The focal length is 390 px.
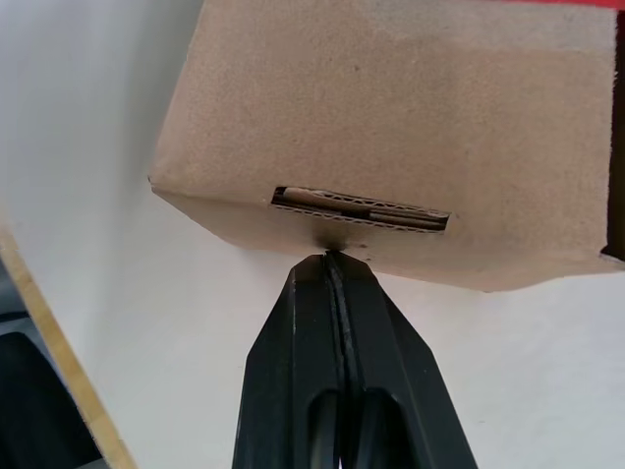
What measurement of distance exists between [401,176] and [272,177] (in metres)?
0.022

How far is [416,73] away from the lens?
0.236 ft

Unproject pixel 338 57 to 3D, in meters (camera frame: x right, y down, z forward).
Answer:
(0.005, -0.034, 0.074)

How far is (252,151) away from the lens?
0.071m

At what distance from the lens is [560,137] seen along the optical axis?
67 millimetres

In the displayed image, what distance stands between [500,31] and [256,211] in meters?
0.056

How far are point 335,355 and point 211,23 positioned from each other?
6.9 centimetres

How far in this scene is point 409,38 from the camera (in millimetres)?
72

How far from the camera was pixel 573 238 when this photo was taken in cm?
6.2

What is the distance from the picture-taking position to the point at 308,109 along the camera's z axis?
0.239 ft

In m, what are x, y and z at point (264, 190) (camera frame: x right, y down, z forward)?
(-0.008, -0.008, 0.069)

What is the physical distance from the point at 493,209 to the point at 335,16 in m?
0.047

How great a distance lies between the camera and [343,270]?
0.075 metres

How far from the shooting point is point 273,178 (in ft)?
0.227

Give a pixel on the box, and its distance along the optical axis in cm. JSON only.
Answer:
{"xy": [391, 136], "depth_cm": 6.9}
